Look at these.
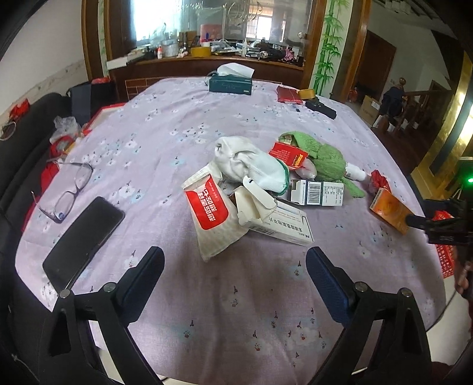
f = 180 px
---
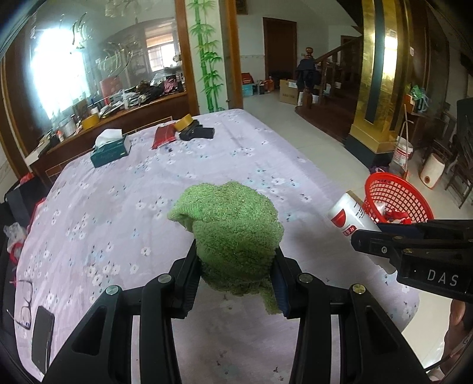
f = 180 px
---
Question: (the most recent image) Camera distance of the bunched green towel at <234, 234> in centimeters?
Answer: approximately 9.5 cm

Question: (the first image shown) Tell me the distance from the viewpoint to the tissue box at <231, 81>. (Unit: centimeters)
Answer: approximately 51.5 cm

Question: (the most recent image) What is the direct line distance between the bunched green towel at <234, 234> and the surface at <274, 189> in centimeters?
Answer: approximately 27.5 cm

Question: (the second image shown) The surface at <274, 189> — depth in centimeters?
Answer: approximately 35.6 cm

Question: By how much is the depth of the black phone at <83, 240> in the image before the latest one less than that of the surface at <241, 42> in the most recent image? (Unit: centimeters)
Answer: 299.3 cm

